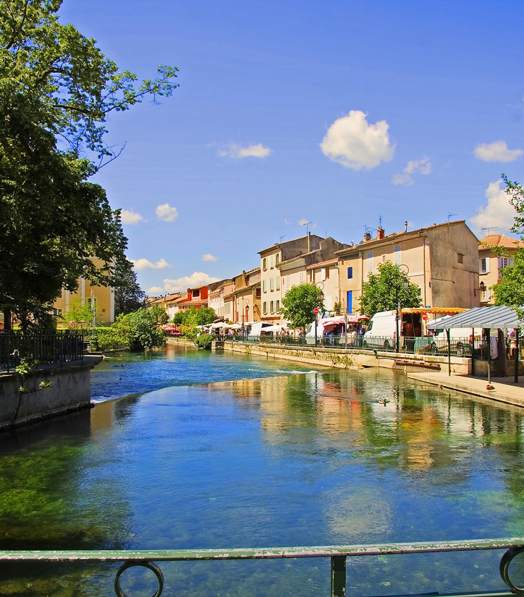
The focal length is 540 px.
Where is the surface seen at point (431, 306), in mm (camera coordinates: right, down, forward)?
(12323, 609, 39156)

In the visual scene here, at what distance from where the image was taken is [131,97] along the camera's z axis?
46.5 feet

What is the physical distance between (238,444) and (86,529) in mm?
5678

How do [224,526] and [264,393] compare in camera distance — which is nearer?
[224,526]

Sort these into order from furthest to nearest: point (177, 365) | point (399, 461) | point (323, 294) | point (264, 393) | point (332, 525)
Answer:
1. point (323, 294)
2. point (177, 365)
3. point (264, 393)
4. point (399, 461)
5. point (332, 525)

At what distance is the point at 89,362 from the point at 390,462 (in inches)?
449

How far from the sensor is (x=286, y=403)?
66.2 ft

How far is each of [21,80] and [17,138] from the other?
124 centimetres

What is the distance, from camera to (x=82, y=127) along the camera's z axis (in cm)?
1434

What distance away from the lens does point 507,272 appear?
19.5 meters

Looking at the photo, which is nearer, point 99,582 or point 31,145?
point 99,582

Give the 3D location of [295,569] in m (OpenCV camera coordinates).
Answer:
(0.40, 3.18, 6.33)

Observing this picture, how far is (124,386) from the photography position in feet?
88.5

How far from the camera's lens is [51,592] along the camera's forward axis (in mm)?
5719

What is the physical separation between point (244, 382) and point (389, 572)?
2280 centimetres

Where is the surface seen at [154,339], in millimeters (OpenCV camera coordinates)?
(-12798, 4843, 63906)

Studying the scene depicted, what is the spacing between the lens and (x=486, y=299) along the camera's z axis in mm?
46906

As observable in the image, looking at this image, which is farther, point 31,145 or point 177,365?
point 177,365

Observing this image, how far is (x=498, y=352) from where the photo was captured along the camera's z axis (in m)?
24.7

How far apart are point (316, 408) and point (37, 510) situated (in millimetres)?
11895

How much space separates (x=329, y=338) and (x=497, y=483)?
3284 cm

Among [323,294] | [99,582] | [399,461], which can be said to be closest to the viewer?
[99,582]

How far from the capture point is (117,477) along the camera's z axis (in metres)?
10.1
